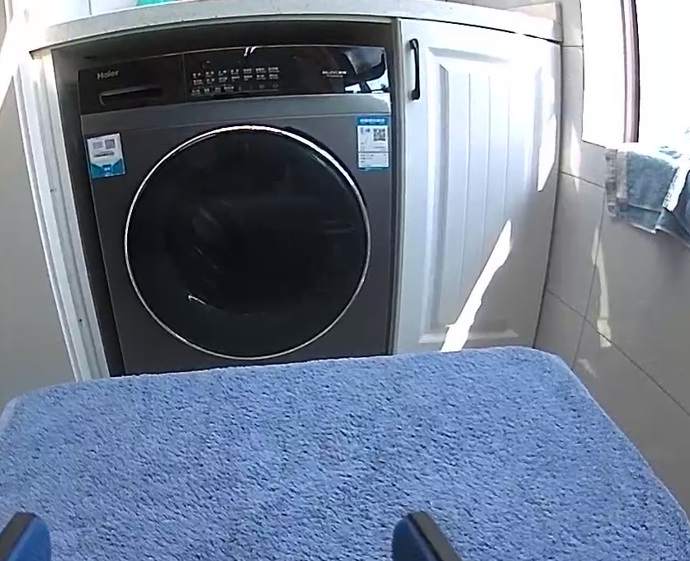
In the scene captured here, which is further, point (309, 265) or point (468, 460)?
point (309, 265)

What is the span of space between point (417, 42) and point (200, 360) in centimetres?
81.7

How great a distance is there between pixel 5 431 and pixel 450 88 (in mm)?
999

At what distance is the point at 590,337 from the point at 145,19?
1.125 m

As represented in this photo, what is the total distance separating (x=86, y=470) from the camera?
0.345 meters

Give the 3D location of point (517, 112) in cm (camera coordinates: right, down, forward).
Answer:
(40.1, -38.6, 106.4)

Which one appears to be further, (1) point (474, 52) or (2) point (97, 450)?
(1) point (474, 52)

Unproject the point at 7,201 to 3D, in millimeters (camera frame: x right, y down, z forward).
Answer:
(-601, -174, 779)

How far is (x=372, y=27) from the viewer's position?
0.942 m

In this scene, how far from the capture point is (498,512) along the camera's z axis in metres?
0.335

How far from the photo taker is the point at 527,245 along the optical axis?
1.186m

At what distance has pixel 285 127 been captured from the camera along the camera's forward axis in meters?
0.925

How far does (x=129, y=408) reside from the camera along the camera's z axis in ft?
1.406

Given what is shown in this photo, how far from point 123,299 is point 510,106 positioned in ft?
3.081

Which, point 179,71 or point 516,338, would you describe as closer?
point 179,71

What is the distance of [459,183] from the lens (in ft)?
3.578

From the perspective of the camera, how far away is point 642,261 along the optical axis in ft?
2.933

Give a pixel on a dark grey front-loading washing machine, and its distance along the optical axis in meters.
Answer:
(242, 219), 0.961 meters

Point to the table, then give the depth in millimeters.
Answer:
(312, 524), 319 millimeters
